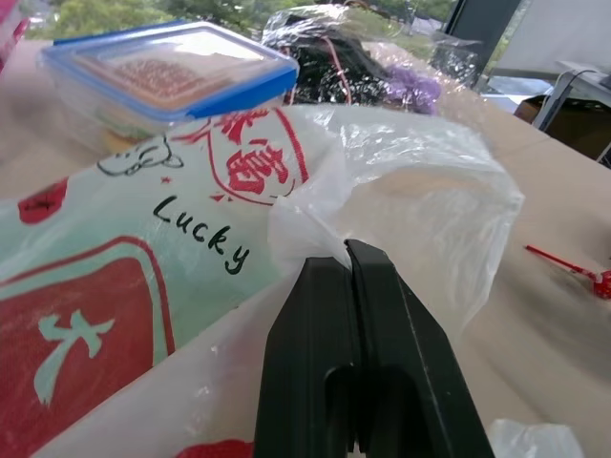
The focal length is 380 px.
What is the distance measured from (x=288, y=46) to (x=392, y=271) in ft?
1.439

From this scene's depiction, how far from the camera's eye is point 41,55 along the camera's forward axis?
28.4cm

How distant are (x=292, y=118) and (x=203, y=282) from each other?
73 millimetres

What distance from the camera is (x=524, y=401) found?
0.228m

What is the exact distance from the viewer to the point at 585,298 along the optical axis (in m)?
0.319

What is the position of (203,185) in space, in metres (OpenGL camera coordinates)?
(-0.037, 0.017, -0.139)

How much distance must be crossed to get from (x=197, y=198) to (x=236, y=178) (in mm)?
16

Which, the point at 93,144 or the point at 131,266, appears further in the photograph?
the point at 93,144

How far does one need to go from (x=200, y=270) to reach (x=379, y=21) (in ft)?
1.755

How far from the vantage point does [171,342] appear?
4.45 inches

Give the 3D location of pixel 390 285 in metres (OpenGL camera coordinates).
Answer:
(0.016, -0.011, -0.072)

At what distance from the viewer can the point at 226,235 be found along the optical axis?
0.122m

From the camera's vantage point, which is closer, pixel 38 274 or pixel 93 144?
pixel 38 274

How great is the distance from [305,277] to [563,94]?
5.238 ft

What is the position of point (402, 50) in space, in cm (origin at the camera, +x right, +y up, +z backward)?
(14.0, 26.0, -53.7)

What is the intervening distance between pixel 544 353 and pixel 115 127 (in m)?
0.352

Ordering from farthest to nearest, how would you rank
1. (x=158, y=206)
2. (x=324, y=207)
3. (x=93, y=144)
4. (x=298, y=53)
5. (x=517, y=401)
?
(x=298, y=53), (x=93, y=144), (x=517, y=401), (x=158, y=206), (x=324, y=207)

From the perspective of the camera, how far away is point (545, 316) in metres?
0.293

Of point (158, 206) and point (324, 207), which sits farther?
point (158, 206)

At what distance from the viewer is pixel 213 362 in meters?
0.086

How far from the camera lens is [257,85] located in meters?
0.328

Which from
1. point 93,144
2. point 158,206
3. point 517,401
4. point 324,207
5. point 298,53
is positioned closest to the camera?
point 324,207

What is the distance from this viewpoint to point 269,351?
65 mm
